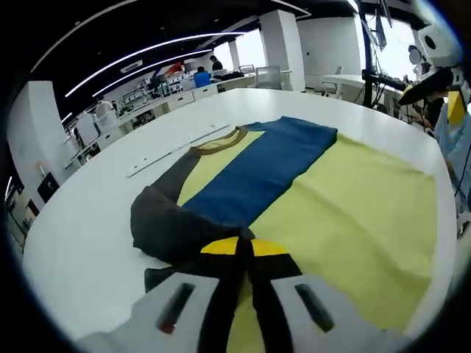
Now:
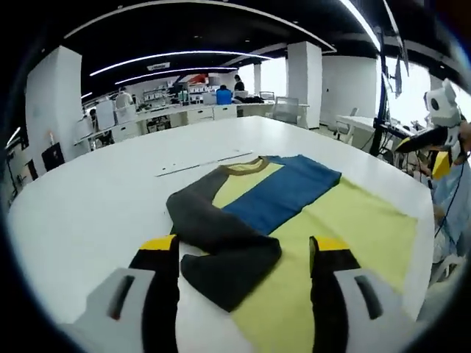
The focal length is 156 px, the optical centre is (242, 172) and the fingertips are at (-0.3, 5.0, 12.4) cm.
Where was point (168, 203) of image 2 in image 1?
[132, 207]
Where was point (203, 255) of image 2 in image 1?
[165, 267]
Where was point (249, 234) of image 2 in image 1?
[207, 232]
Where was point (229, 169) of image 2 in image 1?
[200, 149]
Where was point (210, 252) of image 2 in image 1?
[173, 263]
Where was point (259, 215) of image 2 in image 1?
[235, 201]
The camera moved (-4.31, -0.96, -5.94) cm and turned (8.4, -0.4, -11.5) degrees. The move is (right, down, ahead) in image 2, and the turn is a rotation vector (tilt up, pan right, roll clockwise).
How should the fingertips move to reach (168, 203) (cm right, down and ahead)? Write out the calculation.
Same point in image 1: (132, 207)
Lens distortion: too large to triangulate
Depth ≈ 23.8 cm
Right of the camera ≈ -12.6 cm
Down from the camera ≈ 5.2 cm
From the fingertips = (right, down, depth) - fingertips = (-12.6, 5.2, 23.8) - (-0.3, 5.0, 12.4) = (-12.3, 0.2, 11.4) cm
Between the fingers? no
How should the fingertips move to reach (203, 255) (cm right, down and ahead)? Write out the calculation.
Same point in image 1: (165, 267)
Lens distortion: too large to triangulate
Depth ≈ 15.8 cm
Right of the camera ≈ -4.5 cm
Down from the camera ≈ 9.6 cm
From the fingertips = (right, down, depth) - fingertips = (-4.5, 9.6, 15.8) - (-0.3, 5.0, 12.4) = (-4.2, 4.6, 3.4) cm
Between the fingers? no
